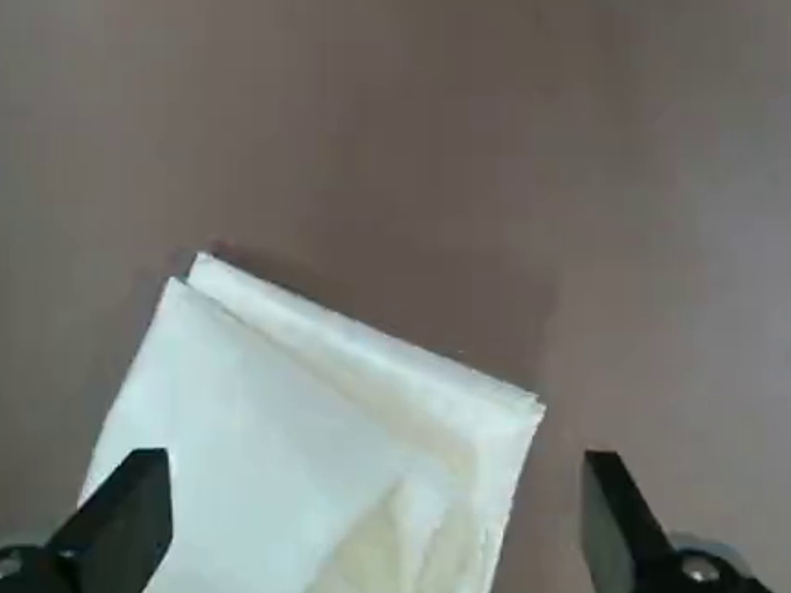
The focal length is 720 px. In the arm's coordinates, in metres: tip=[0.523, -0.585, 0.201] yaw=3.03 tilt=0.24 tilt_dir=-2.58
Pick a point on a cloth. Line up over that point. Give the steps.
Cloth: pixel (347, 463)
Going straight down, the gripper lands at: (334, 347)
Gap right in the image ≈ 0.006 m
Gap up in the image ≈ -0.054 m
Image right, in the arm's axes = (cos(yaw), sin(yaw)) = (cos(3.03), sin(3.03)) = (-0.994, 0.111)
Image up, in the arm's axes = (-sin(yaw), cos(yaw)) = (-0.111, -0.994)
Move = gap right × image right + gap up × image up = 0.006 × (-0.994, 0.111) + (-0.054) × (-0.111, -0.994) = (0.000, 0.054) m
Target = tip + move = (0.523, -0.585) + (0.000, 0.054) = (0.523, -0.531) m
Length of the move = √(0.000² + 0.054²) = 0.054 m
Lined up already (within 0.02 m)? 0.054 ≥ 0.02, so no
